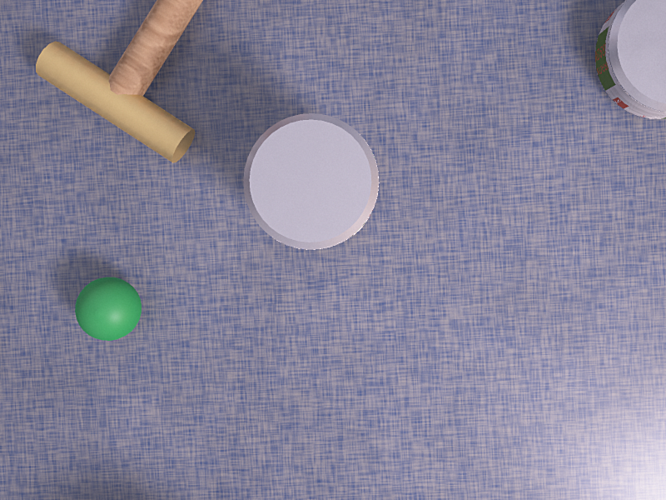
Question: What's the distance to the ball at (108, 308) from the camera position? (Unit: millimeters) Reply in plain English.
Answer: 459 mm from the camera.

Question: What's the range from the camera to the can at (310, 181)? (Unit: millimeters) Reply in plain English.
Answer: 383 mm or so.

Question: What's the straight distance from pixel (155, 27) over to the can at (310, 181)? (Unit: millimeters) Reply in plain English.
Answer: roughly 175 mm

